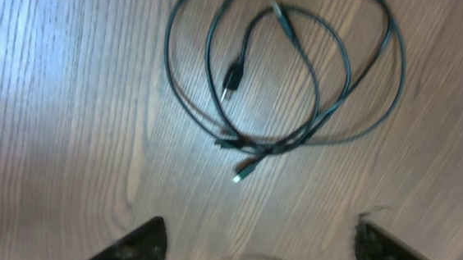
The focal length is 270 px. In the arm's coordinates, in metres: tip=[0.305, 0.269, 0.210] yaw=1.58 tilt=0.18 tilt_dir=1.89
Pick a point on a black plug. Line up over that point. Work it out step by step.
Black plug: pixel (236, 70)
Going straight down, the gripper lands at: (229, 91)
Gap right in the image ≈ 0.007 m
Gap up in the image ≈ 0.023 m
Image right, in the arm's axes = (cos(yaw), sin(yaw)) = (cos(1.58), sin(1.58)) = (-0.009, 1.000)
Image up, in the arm's axes = (-sin(yaw), cos(yaw)) = (-1.000, -0.009)
Move = gap right × image right + gap up × image up = 0.007 × (-0.009, 1.000) + 0.023 × (-1.000, -0.009) = (-0.023, 0.007) m
New position = tip + move = (0.305, 0.269) + (-0.023, 0.007) = (0.282, 0.276) m
Length of the move = √((-0.023)² + 0.007²) = 0.024 m
Lined up already (within 0.02 m)? 0.024 ≥ 0.02, so no
